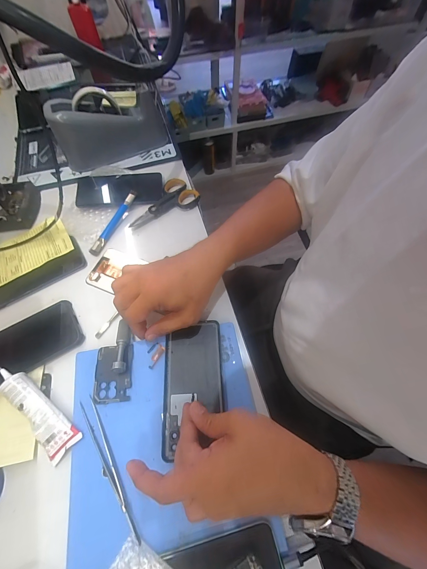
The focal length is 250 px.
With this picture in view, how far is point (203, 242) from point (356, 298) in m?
0.20

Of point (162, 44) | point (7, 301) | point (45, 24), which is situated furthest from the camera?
point (162, 44)

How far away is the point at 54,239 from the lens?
425mm

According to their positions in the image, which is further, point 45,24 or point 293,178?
point 293,178

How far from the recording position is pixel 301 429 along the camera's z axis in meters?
0.43

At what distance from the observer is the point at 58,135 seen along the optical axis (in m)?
0.46

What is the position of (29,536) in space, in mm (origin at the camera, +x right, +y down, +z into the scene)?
(-197, 270, 265)

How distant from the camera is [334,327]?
12.25 inches

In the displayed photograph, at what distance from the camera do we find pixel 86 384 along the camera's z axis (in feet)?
1.05

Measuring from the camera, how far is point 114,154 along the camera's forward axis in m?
0.52

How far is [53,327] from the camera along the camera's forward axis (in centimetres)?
35.5

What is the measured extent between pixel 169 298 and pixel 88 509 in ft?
0.79

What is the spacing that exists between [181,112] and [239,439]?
148.8cm

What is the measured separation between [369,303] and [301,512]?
0.20 meters

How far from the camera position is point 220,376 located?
324 millimetres

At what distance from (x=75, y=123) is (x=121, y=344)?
410mm

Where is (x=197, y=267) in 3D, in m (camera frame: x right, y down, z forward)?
(-0.020, -0.021, 0.299)

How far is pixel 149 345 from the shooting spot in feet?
1.12

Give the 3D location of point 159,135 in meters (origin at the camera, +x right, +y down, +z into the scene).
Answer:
(-0.114, -0.315, 0.523)

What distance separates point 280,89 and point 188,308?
1.60 meters

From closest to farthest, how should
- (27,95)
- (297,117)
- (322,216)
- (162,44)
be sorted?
1. (322,216)
2. (27,95)
3. (162,44)
4. (297,117)

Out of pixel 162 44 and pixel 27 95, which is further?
pixel 162 44

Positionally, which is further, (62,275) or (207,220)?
(207,220)
